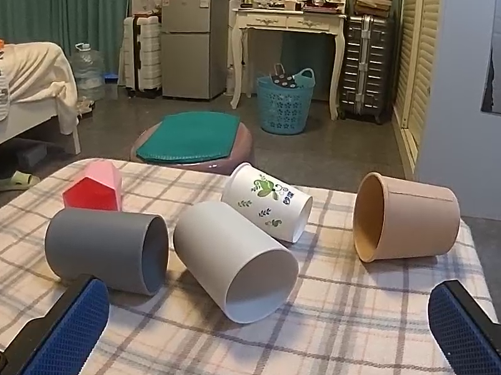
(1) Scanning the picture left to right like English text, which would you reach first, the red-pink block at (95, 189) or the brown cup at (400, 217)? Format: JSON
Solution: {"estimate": "the red-pink block"}
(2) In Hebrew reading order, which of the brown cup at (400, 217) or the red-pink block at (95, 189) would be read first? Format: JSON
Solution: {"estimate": "the brown cup"}
